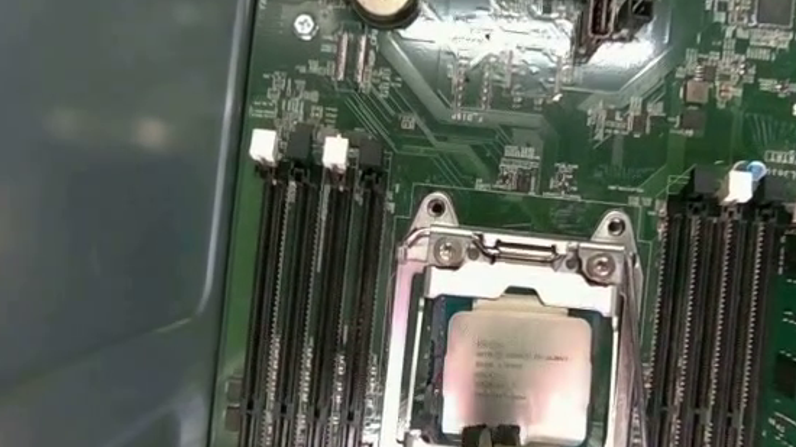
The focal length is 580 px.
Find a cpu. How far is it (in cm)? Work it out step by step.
Position in the image: (517, 366)
Edge pixels: (443, 370), (589, 382)
Apparent span = sqrt((589 - 443)^2 + (382 - 370)^2) = 146 px
True span ≈ 4.4 cm
Distance from the camera = focal length * true span / apparent span = 580 * 4.4 / 146 = 17.5 cm
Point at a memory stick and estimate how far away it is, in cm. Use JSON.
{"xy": [793, 382], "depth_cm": 15.8}
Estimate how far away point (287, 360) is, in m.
0.176
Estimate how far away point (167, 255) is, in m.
0.146
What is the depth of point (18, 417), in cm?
9.9
